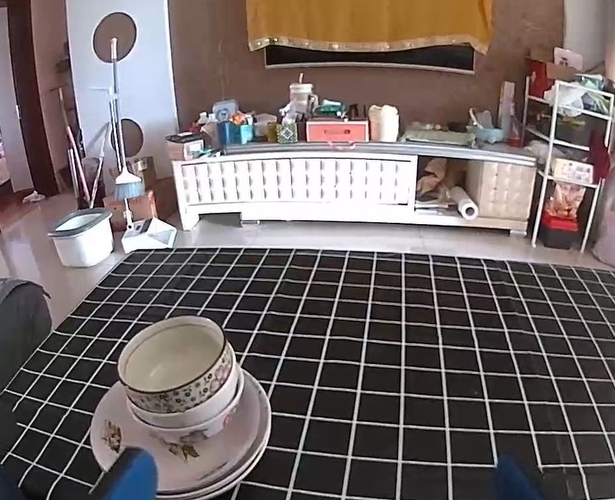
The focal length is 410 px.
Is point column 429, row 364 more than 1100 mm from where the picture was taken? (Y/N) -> N
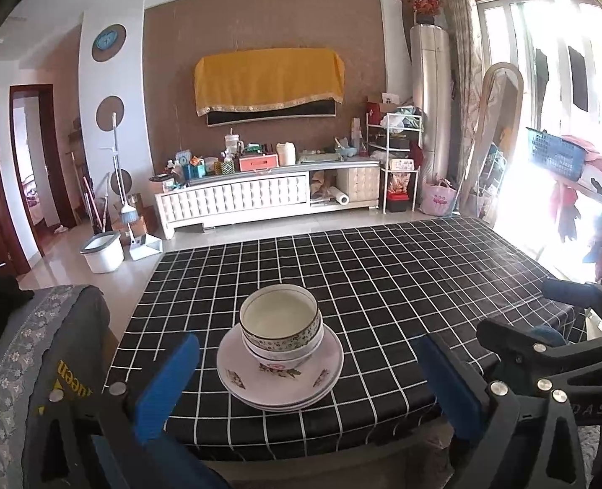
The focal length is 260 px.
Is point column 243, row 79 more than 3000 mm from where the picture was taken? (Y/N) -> N
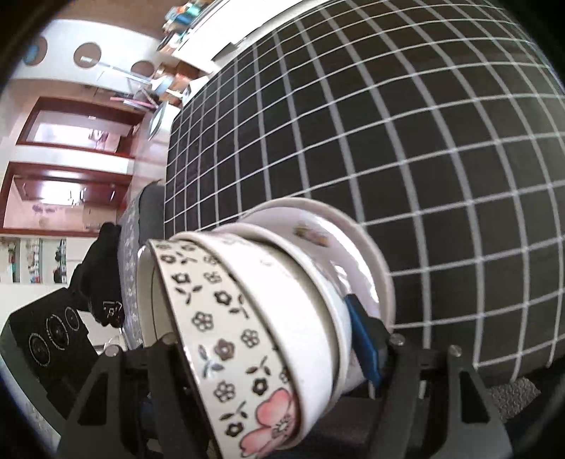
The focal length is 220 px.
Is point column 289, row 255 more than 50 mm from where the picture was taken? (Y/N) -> Y
